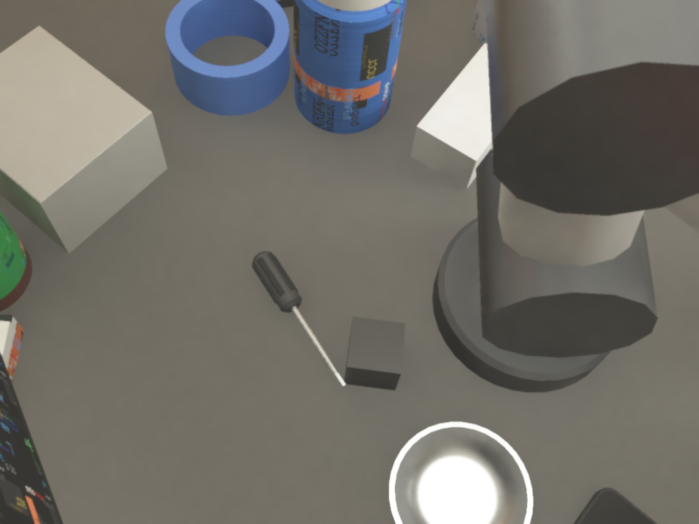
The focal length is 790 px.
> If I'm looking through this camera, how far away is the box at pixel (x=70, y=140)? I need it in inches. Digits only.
21.5
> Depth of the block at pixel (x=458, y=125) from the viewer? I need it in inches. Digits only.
24.0
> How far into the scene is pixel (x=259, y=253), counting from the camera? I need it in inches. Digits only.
22.7
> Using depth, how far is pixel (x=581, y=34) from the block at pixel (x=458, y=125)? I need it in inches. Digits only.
13.0
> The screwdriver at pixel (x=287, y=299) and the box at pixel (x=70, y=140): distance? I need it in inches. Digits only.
7.4
